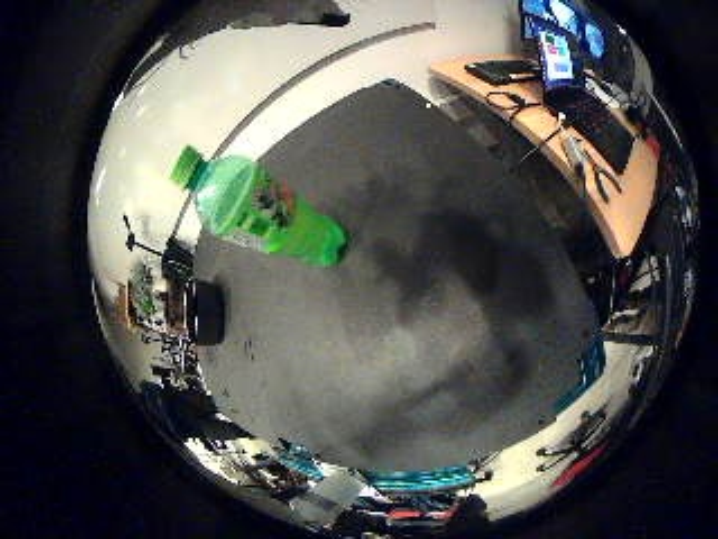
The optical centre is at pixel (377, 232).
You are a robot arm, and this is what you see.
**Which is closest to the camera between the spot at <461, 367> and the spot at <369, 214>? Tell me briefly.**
Should be the spot at <461, 367>.

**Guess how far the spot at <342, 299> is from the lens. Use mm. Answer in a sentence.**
The depth is 222 millimetres.

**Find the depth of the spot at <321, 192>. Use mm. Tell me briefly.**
Estimated at 321 millimetres.

